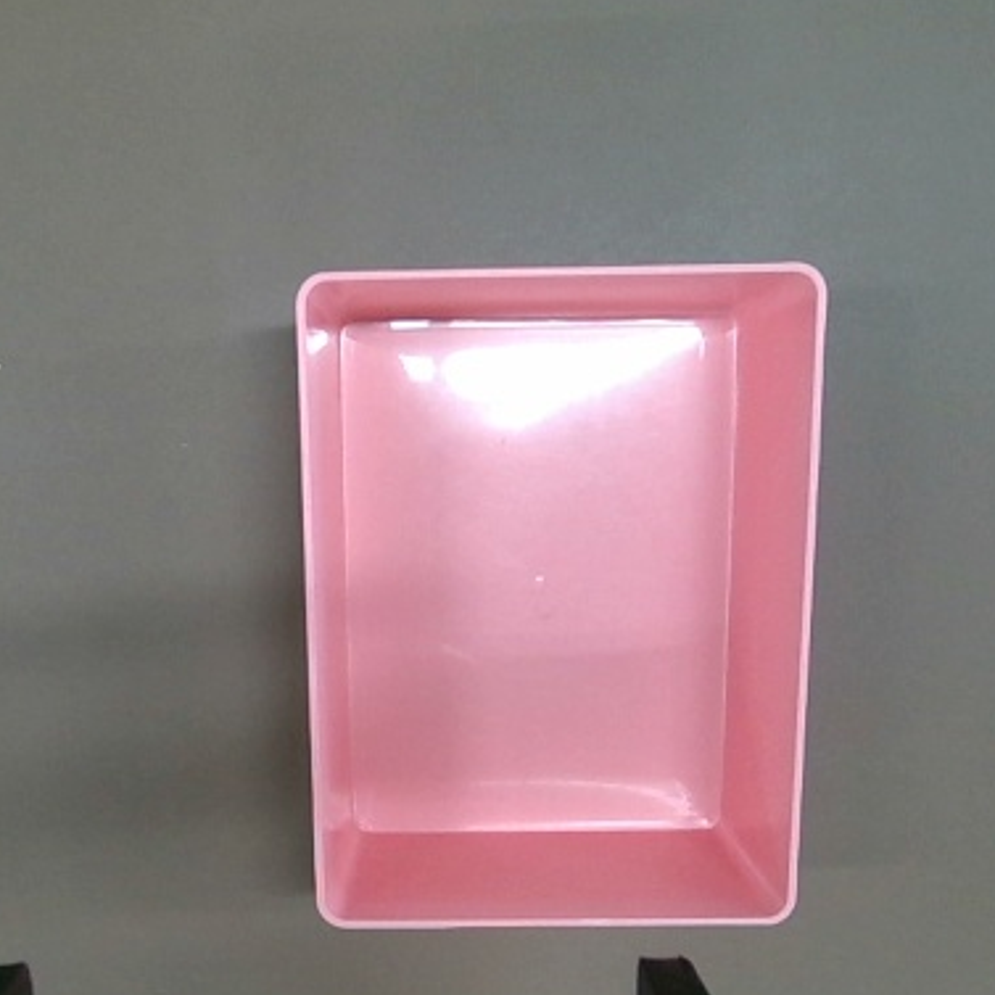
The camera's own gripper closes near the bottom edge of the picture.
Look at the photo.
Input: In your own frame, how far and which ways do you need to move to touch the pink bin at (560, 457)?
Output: To get to the pink bin: 102 mm right, 94 mm up and 420 mm forward.
